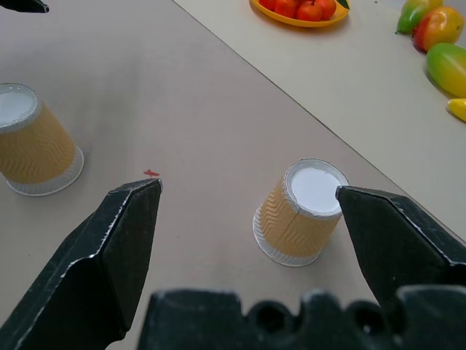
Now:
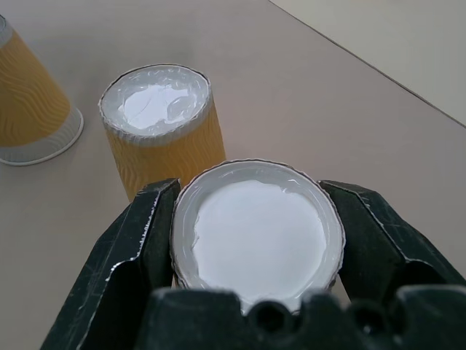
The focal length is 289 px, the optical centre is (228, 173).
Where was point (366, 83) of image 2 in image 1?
[297, 122]
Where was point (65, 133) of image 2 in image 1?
[73, 168]
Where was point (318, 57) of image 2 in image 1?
[263, 98]
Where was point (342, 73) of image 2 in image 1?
[281, 113]
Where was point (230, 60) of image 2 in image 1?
[196, 100]
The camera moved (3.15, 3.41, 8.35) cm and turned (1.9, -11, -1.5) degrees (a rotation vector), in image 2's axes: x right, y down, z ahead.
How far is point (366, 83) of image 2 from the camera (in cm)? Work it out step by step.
In image 1: (297, 122)
Lens distortion: small
Without the rotation = (297, 122) rotated by (-1.9, 11, 1.5) degrees = (360, 131)
Shift in y = 131 - 83 = 48 px
Pixels from centre = 131 - 173 = -42 px
Depth = (focal length * move down - pixels from centre * move ahead) / shift = (289 * 3.41 - (-42) * 8.35) / 48 = (985.49 - (-350.7)) / 48 = 1336.19 / 48 = 27.8 cm
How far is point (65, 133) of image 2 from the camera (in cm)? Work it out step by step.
In image 1: (73, 168)
Lens distortion: small
Without the rotation = (73, 168) rotated by (-1.9, 11, 1.5) degrees = (139, 175)
Shift in x = 139 - 65 = 74 px
Pixels from centre = 139 - 228 = -89 px
Depth = (focal length * move right - pixels from centre * move ahead) / shift = (289 * 3.15 - (-89) * 8.35) / 74 = (910.35 - (-743.15)) / 74 = 1653.5 / 74 = 22.3 cm
